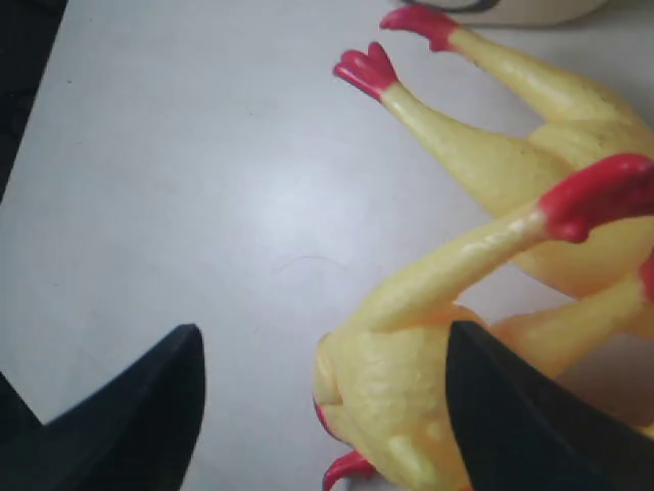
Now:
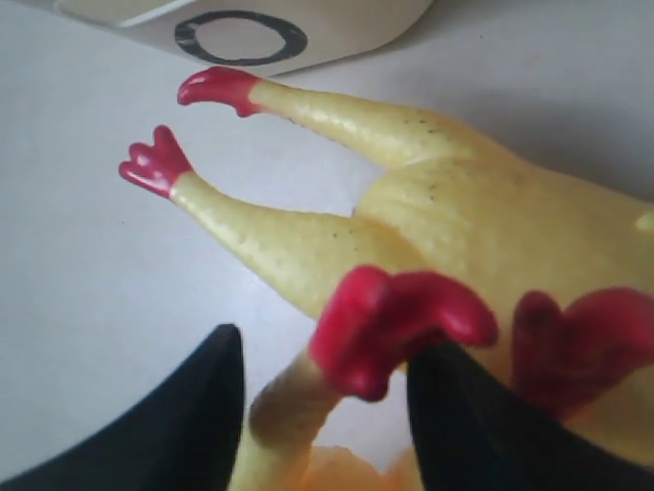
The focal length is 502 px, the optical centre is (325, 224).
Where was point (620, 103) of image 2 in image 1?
out of view
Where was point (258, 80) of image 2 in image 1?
[457, 25]
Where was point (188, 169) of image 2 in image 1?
[397, 81]
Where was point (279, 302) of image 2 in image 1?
[391, 212]
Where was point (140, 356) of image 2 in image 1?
[244, 230]
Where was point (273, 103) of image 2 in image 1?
[467, 47]
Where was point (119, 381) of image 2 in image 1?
[218, 246]
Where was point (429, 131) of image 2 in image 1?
[601, 98]
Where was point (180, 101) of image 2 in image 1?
[385, 25]
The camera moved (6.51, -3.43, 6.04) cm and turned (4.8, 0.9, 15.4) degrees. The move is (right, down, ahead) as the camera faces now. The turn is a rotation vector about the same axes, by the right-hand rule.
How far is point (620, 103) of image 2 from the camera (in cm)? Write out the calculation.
In image 1: out of view, so can't triangulate
Estimated depth ≈ 18.6 cm
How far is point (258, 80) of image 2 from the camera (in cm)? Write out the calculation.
In image 1: (457, 25)
Lens distortion: small
Corrected for the turn = (457, 25) rotated by (-4.8, -0.9, -15.4) degrees = (395, 47)
Parallax in x = 395 - 258 = 137 px
Pixels from centre = 395 - 325 = 70 px
Depth = (focal length * move right - pixels from centre * move ahead) / parallax = (502 * 6.51 - 70 * 6.04) / 137 = (3268.02 - 422.8) / 137 = 2845.22 / 137 = 20.8 cm
